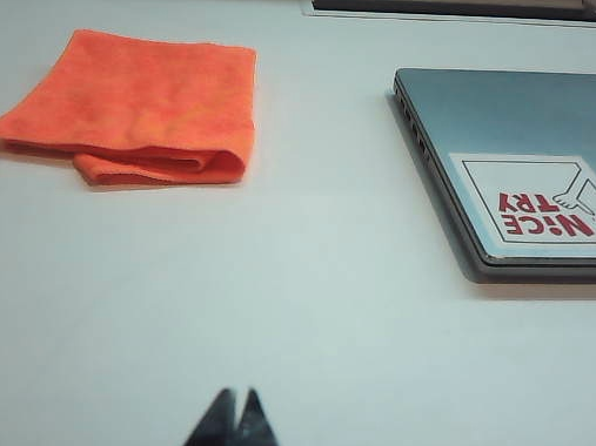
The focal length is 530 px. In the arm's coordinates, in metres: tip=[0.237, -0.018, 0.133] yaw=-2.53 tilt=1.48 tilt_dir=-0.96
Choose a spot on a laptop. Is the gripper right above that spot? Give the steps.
Laptop: pixel (540, 174)
Spot straight below the gripper: below the image
Offset right in the image ~ 0.167 m
Offset up in the image ~ 0.232 m
Image right, in the arm's axes = (cos(yaw), sin(yaw)) = (cos(-2.53), sin(-2.53)) = (-0.819, -0.574)
Image up, in the arm's axes = (-sin(yaw), cos(yaw)) = (0.574, -0.819)
Move = offset right * image right + offset up * image up = 0.167 * (-0.819, -0.574) + 0.232 * (0.574, -0.819) = (-0.004, -0.286) m
Target = tip + move = (0.237, -0.018) + (-0.004, -0.286) = (0.233, -0.304) m
Distance to move = sqrt((-0.004)**2 + (-0.286)**2) = 0.286 m
Lined up (within 0.02 m)? 0.286 >= 0.02, so no
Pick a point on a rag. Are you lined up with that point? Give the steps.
Rag: pixel (140, 121)
Spot straight below the gripper: below the image
Offset right in the image ~ -0.095 m
Offset up in the image ~ 0.276 m
Image right, in the arm's axes = (cos(yaw), sin(yaw)) = (cos(-2.53), sin(-2.53)) = (-0.819, -0.574)
Image up, in the arm's axes = (-sin(yaw), cos(yaw)) = (0.574, -0.819)
Move = offset right * image right + offset up * image up = -0.095 * (-0.819, -0.574) + 0.276 * (0.574, -0.819) = (0.236, -0.172) m
Target = tip + move = (0.237, -0.018) + (0.236, -0.172) = (0.473, -0.190) m
Distance to move = sqrt(0.236**2 + (-0.172)**2) = 0.292 m
Lined up (within 0.02 m)? 0.292 >= 0.02, so no
